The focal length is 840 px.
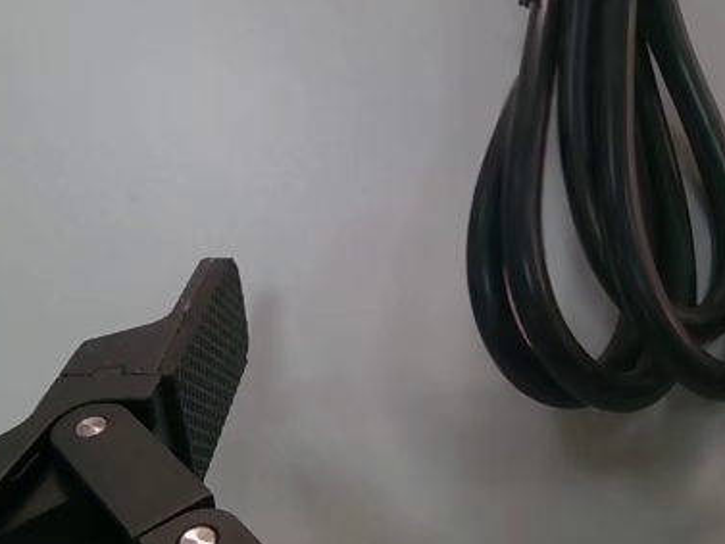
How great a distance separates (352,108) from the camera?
191 mm

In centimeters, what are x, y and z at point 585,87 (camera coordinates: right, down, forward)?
(3.7, -3.1, 13.4)

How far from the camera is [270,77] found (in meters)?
0.200

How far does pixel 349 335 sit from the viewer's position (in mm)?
173

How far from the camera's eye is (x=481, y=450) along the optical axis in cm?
15.8

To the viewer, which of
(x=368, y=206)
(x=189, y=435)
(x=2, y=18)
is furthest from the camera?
(x=2, y=18)

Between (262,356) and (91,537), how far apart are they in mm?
68

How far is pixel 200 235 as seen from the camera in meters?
0.191

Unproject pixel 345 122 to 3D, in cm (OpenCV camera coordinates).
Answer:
(-0.3, -3.4, 19.0)

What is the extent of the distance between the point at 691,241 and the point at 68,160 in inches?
5.73

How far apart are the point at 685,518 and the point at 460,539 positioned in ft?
0.133

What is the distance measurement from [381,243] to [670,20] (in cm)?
7.3

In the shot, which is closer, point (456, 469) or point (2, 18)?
point (456, 469)

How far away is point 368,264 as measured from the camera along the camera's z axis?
177mm

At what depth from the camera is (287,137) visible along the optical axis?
193 mm

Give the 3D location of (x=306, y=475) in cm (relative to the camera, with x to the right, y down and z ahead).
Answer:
(-1.0, 3.9, 16.6)

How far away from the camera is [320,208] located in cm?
18.5

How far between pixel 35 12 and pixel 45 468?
15.7 cm

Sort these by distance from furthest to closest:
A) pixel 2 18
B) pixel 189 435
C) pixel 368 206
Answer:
1. pixel 2 18
2. pixel 368 206
3. pixel 189 435

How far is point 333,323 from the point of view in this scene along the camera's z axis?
175mm
